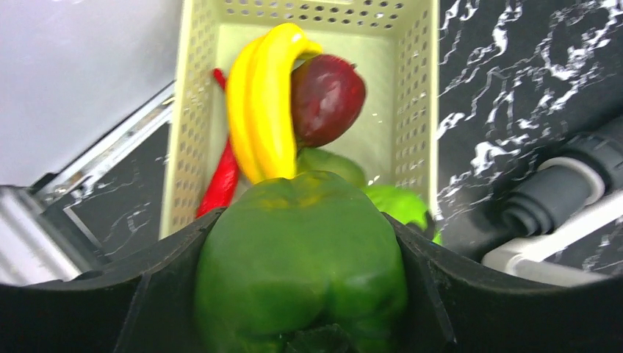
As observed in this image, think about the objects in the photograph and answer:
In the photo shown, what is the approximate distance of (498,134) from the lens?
34.9 centimetres

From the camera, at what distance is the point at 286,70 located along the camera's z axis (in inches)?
10.35

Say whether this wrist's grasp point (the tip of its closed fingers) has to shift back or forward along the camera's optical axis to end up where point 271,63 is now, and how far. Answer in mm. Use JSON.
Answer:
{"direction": "forward", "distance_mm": 107}

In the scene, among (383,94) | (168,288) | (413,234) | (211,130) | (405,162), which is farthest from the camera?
(383,94)

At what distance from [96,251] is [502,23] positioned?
0.51 m

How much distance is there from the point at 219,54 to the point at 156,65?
0.208 feet

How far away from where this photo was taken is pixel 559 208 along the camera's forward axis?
29.3 centimetres

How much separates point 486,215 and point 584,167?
0.314ft

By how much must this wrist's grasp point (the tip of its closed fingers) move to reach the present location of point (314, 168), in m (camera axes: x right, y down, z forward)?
(0.010, -0.027, 0.110)

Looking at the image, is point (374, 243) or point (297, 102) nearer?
point (374, 243)

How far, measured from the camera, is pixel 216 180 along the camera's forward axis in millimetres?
289

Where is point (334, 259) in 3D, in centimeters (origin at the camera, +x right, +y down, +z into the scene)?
(0.8, 2.2, 8.7)

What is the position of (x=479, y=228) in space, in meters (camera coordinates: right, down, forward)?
(0.185, 0.052, 0.337)

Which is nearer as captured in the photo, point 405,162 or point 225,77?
point 405,162

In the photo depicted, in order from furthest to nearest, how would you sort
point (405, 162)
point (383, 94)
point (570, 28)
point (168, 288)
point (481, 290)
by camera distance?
1. point (570, 28)
2. point (383, 94)
3. point (405, 162)
4. point (168, 288)
5. point (481, 290)

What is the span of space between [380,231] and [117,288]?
0.07 meters

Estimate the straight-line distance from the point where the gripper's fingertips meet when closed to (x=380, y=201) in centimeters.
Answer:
7.8

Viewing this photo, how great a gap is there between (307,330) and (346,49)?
12.59 inches

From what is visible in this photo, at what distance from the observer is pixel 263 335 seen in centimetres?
8.0

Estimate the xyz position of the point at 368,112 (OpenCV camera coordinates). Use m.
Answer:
(0.066, -0.072, 0.337)

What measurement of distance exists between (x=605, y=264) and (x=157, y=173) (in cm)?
48.8

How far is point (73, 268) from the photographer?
12.01 inches

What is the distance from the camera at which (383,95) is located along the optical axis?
34.0cm

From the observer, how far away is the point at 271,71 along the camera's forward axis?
0.26 metres

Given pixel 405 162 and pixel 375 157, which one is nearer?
pixel 405 162

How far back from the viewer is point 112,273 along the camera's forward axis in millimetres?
76

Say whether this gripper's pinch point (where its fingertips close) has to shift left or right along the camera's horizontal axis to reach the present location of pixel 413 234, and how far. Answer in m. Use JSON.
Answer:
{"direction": "right", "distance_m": 0.040}
